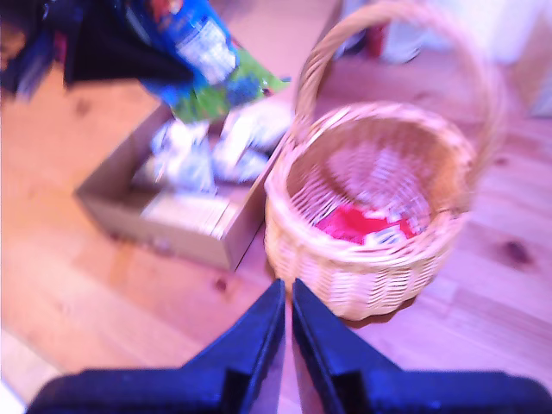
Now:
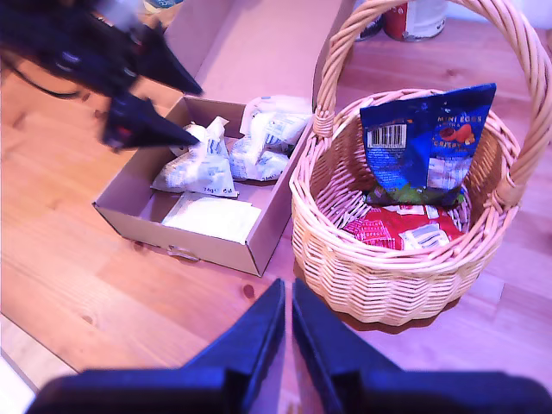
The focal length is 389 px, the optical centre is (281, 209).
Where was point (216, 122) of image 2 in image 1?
[199, 123]
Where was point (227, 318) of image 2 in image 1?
[198, 310]
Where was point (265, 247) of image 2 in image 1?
[239, 244]
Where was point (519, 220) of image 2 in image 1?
[473, 231]
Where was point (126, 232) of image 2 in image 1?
[103, 222]
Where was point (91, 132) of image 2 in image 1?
[73, 126]
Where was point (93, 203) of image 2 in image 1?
[72, 194]
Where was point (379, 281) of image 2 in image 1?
[342, 274]
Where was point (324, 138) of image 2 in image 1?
[301, 143]
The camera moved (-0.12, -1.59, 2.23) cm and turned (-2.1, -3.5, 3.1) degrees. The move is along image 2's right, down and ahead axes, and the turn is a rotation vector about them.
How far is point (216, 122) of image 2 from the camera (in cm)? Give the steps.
In image 1: (199, 123)
Lens distortion: small
With the camera's turn undone = (199, 123) rotated by (2.1, 3.5, -3.1) degrees = (218, 113)
Shift in y = 113 - 122 = -9 px, too small to triangulate
Depth ≈ 49.6 cm
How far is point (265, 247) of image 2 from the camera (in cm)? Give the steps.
In image 1: (239, 244)
Lens distortion: small
With the camera's turn undone = (239, 244) rotated by (2.1, 3.5, -3.1) degrees = (265, 231)
Shift in y = 231 - 247 = -16 px
Pixels from centre = 231 - 209 = 22 px
Depth = (focal length · move down - pixels from centre · move ahead) / shift = (389 · (-1.59) - 22 · 2.23) / (-16) = (-618.51 - 49.06) / (-16) = -667.57 / (-16) = 41.7 cm
